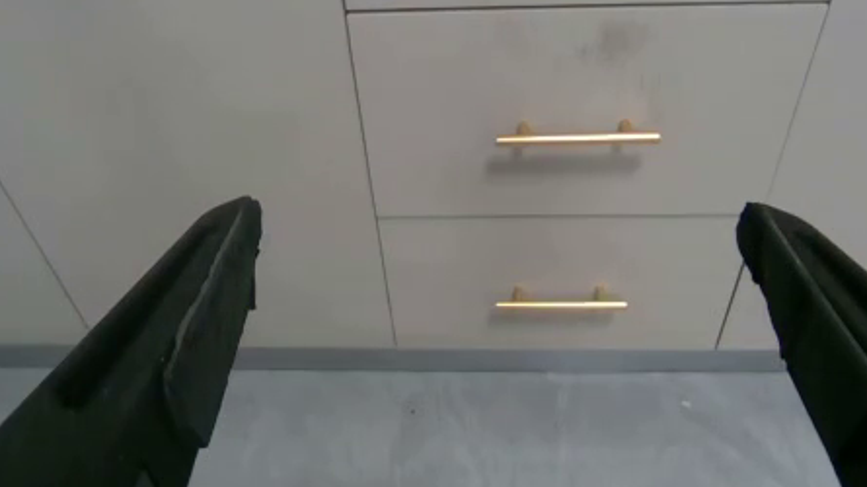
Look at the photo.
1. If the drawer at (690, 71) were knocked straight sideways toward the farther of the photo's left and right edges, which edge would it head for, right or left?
left
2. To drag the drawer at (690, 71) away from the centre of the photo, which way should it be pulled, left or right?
right
